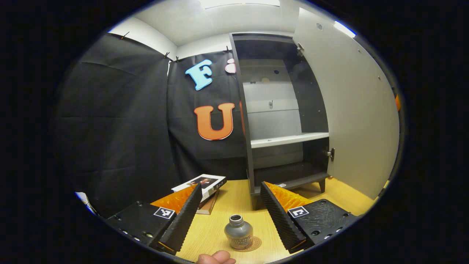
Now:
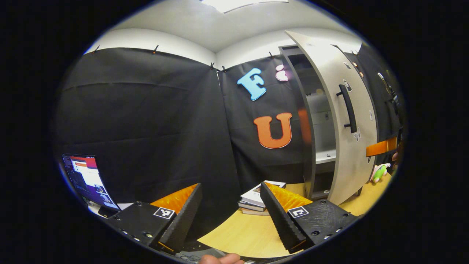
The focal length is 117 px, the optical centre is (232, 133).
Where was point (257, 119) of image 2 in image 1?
[197, 109]
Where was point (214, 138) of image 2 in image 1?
[150, 126]
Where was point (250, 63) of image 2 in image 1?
[204, 55]
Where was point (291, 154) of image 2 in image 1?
[231, 147]
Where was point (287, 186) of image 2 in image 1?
[229, 182]
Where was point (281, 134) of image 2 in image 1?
[221, 125]
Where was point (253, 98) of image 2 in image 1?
[197, 88]
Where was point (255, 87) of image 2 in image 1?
[202, 77]
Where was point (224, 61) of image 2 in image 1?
[181, 53]
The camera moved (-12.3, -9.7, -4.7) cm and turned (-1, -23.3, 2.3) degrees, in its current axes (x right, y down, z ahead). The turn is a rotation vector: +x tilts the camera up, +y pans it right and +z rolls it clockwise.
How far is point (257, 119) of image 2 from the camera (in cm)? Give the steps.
Match in image 1: (197, 109)
Lens distortion: too large to triangulate
Depth by eye ~ 93.8 cm
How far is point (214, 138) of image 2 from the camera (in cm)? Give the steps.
Match in image 1: (150, 126)
Lens distortion: too large to triangulate
Depth by eye ~ 91.2 cm
